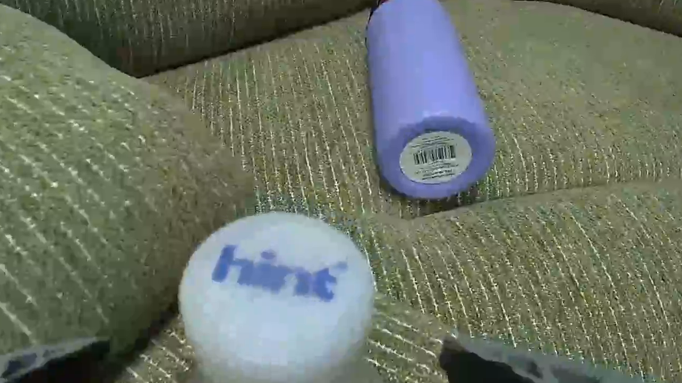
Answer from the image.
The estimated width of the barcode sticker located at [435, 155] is 4.5cm.
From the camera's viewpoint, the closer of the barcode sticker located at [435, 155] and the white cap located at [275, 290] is the white cap.
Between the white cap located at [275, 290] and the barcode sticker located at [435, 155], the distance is 25.9cm.
